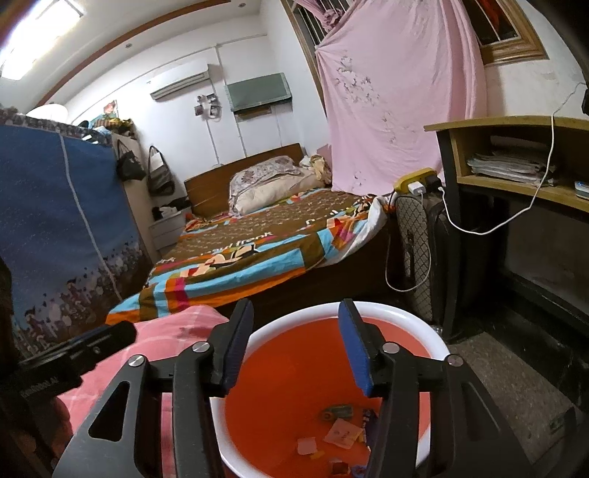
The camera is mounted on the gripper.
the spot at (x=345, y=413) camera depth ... 0.37 m
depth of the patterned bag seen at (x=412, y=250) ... 0.69 m
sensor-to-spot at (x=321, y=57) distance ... 1.32 m
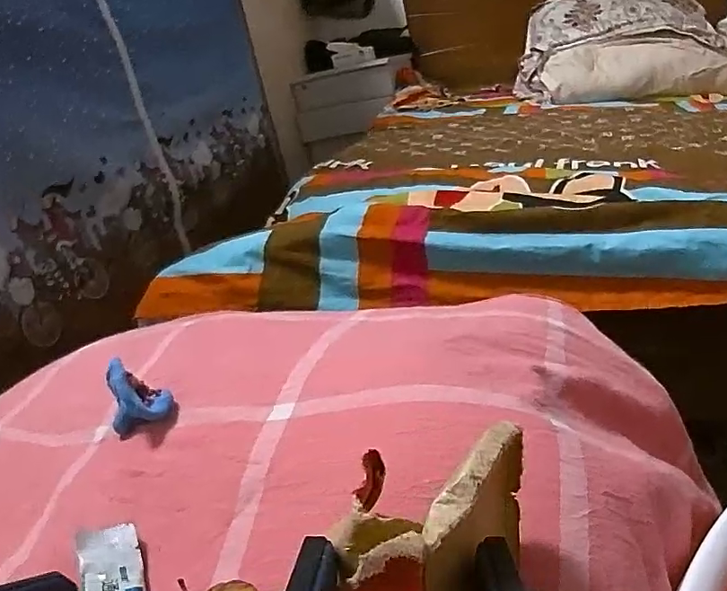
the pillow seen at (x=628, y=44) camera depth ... 1.64 m
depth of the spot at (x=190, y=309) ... 0.67 m
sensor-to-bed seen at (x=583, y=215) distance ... 0.57 m
